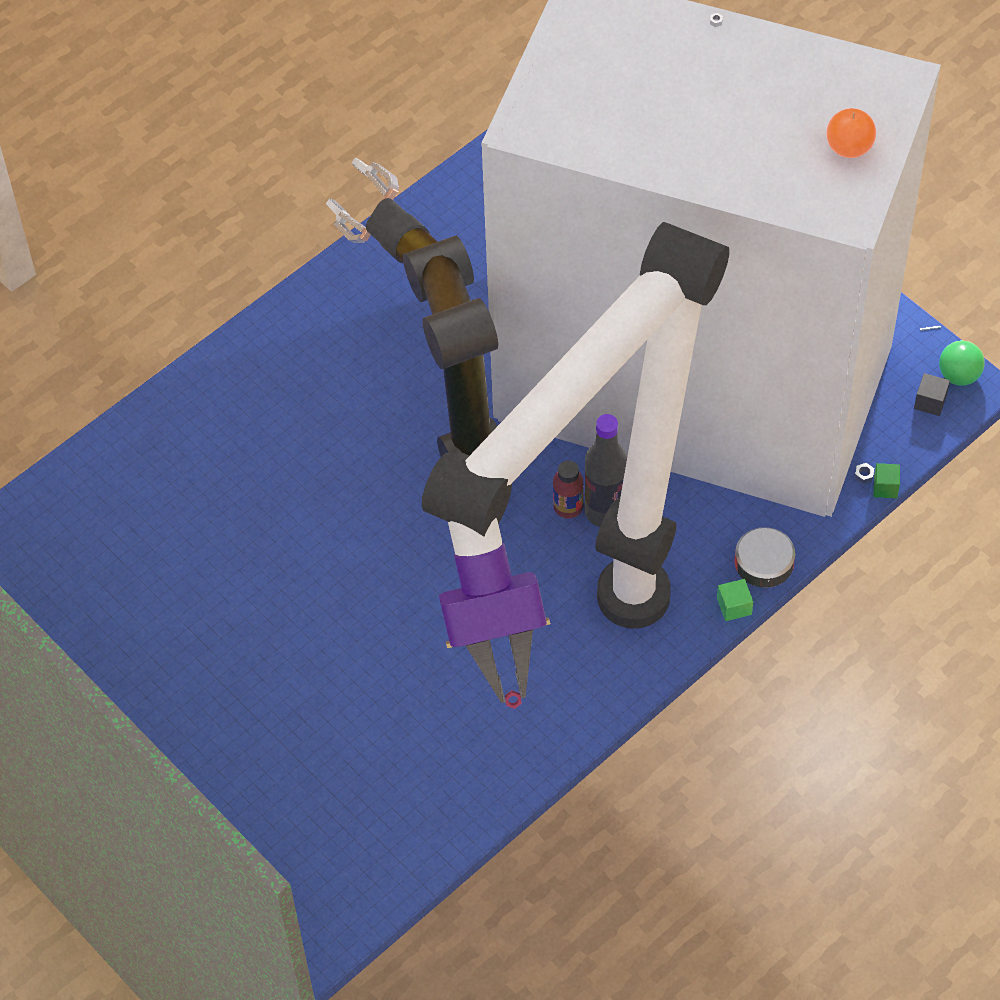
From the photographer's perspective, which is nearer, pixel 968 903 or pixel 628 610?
pixel 628 610

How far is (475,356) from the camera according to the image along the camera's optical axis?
3700mm

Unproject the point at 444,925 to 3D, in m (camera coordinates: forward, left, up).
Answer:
(4.641, 0.094, -0.722)

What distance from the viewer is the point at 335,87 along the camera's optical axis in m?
5.618

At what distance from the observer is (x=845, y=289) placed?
350.4cm

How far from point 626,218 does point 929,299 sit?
6.182ft

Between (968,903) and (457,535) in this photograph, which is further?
(968,903)

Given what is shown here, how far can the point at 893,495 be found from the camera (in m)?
3.974

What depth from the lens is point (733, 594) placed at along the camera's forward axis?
385.7 centimetres

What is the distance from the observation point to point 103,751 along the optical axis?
350.9 cm

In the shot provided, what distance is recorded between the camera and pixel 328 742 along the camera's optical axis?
3.793 metres

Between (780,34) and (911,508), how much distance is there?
5.330ft

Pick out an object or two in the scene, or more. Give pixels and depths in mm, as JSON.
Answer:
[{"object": "nut", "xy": [866, 469], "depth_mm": 4001}, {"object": "cube", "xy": [735, 599], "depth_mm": 3853}]

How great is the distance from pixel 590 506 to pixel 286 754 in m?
0.566

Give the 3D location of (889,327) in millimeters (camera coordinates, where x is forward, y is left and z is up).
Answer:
(3988, -568, 251)

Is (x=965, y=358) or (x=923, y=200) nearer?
(x=965, y=358)

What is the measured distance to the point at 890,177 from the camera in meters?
3.481

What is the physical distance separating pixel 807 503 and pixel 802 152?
638mm
